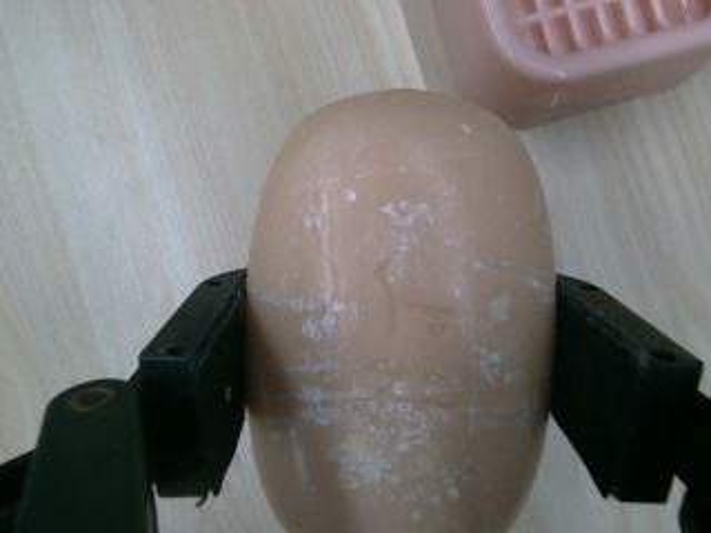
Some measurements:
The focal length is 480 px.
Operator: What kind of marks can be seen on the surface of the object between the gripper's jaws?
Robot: It has whitish specks and patches, along with faint scratches and dents.
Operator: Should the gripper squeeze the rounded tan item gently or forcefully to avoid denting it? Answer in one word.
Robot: Gently
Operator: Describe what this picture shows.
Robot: A black gripper holds a rounded tan bar that looks like soap above a pale wood-grain surface, with part of a pink ridged container at the top right.
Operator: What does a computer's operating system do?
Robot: It manages the computer's hardware and lets other programs run on it.
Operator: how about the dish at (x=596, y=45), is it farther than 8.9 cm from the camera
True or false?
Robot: true
